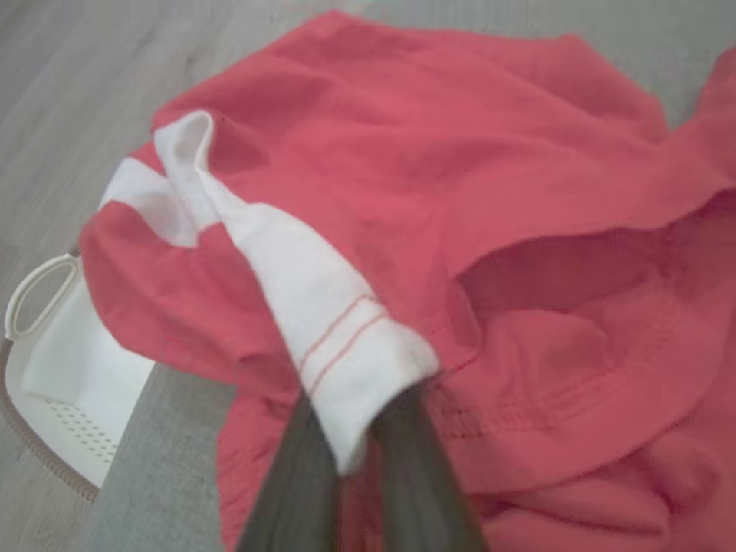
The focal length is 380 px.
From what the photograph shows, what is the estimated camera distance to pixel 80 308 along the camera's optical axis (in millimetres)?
450

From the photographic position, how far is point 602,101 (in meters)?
0.111

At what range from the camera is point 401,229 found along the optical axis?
0.111m

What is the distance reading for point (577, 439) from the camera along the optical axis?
0.077 m

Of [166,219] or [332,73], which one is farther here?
[332,73]

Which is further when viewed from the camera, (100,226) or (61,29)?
(61,29)

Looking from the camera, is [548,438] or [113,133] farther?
[113,133]

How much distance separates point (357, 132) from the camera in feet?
0.414

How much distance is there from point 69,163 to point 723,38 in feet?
3.097

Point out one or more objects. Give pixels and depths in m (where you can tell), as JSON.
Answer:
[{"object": "garment", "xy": [518, 252]}, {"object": "white perforated basket", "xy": [58, 361], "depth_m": 0.426}]

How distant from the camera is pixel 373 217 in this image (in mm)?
113

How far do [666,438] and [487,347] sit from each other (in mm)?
41

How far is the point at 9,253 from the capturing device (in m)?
0.664

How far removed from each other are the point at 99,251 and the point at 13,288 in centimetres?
75.1

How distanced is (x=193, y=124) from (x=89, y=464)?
0.393 metres

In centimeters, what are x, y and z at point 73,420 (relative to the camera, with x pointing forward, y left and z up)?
(39.1, 32.7, -16.1)

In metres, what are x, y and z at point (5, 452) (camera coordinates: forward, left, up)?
(0.522, 0.555, -0.270)

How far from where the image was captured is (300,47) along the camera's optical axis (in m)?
0.147
